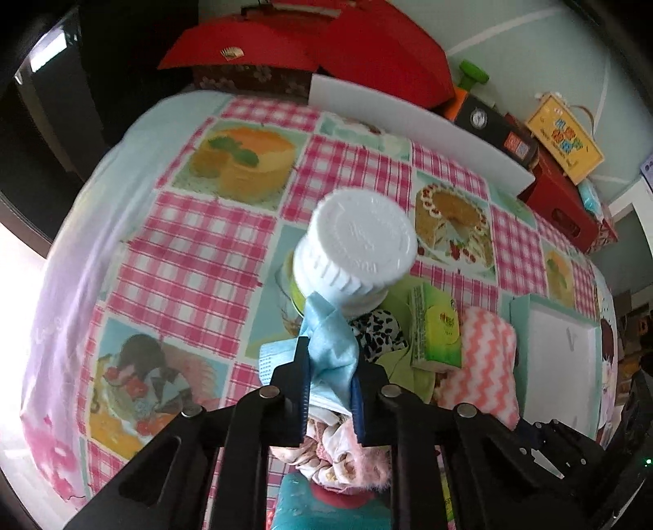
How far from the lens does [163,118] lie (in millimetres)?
228

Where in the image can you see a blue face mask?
(272, 361)

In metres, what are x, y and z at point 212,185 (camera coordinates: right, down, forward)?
(-0.107, -0.090, 0.208)

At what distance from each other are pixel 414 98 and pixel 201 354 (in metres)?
0.40

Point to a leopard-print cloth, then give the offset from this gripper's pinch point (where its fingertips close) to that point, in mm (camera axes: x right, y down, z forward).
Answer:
[380, 330], offset (38, 0, 39)

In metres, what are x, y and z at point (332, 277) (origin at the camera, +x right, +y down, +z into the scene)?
(0.003, -0.001, 0.105)

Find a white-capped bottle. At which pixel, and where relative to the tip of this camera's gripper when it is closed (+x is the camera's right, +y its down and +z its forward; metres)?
[355, 245], offset (0.013, -0.049, -0.028)

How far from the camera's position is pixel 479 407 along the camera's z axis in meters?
0.14

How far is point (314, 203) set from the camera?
0.22m

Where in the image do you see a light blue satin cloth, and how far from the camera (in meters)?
(331, 347), 0.096 meters

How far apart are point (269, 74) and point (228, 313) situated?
46.7cm

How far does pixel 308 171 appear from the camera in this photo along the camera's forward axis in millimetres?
234

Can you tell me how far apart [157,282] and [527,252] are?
43.5 centimetres

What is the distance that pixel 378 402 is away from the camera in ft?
0.25

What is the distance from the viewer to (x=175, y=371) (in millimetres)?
153

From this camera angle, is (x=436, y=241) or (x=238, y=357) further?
(x=436, y=241)

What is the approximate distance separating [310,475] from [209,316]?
5.30 inches

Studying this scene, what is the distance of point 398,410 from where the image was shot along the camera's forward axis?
6.8 cm

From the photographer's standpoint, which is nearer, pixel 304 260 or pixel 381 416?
pixel 381 416

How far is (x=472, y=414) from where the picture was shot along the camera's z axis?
0.06 meters

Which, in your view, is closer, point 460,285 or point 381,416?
point 381,416
